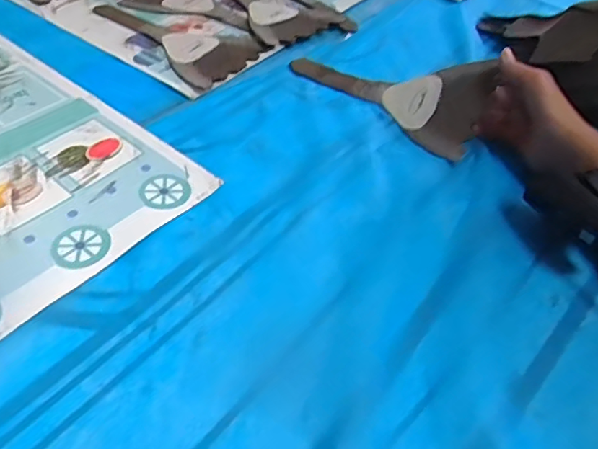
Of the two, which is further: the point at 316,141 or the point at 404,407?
the point at 316,141

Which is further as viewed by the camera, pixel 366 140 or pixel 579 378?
pixel 366 140

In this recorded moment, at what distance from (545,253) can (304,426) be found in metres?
0.234

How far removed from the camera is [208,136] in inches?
18.28

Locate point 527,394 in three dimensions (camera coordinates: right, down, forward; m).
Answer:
(0.144, 0.107, 0.332)

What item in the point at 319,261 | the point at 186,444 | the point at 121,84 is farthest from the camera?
the point at 121,84

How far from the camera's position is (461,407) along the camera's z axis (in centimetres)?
32.2

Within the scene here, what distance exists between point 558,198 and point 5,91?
0.482 metres

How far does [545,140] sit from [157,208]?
321 millimetres

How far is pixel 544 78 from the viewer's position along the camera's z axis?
1.365 ft

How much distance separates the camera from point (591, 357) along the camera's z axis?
0.348m

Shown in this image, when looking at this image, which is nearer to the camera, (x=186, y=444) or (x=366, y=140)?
(x=186, y=444)

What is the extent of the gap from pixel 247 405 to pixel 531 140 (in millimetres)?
326

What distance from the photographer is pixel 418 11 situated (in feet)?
2.120

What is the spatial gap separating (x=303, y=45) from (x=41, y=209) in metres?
0.341

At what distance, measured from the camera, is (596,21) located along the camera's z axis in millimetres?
456

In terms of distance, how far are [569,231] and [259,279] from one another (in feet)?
0.745

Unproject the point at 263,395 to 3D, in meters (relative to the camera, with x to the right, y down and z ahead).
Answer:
(-0.021, 0.103, 0.313)

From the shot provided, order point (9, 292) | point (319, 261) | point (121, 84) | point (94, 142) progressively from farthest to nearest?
point (121, 84)
point (94, 142)
point (319, 261)
point (9, 292)

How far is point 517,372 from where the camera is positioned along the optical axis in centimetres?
34.2

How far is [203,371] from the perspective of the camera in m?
0.318

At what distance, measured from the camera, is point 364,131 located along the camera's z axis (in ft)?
1.579

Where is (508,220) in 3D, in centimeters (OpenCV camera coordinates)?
(16.9, -0.4, 42.1)
